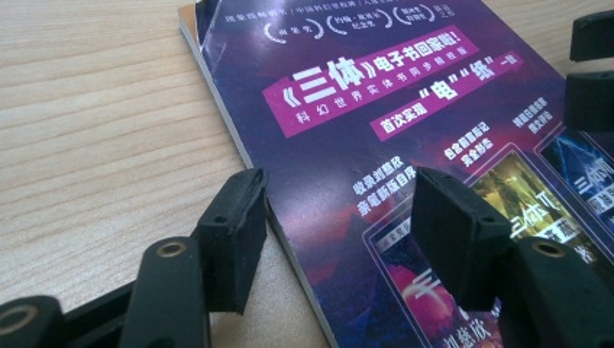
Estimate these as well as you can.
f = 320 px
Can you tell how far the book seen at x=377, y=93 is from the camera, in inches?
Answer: It's about 5.6 in away.
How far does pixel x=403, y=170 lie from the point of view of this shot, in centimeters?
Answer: It's 12.4 cm away.
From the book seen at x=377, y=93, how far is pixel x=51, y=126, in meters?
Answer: About 0.129 m apart.
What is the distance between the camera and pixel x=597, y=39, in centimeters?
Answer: It's about 17.5 cm away.
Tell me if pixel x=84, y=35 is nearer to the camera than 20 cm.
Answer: Yes.
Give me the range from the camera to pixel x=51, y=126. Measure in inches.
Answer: 4.5 in, roughly.
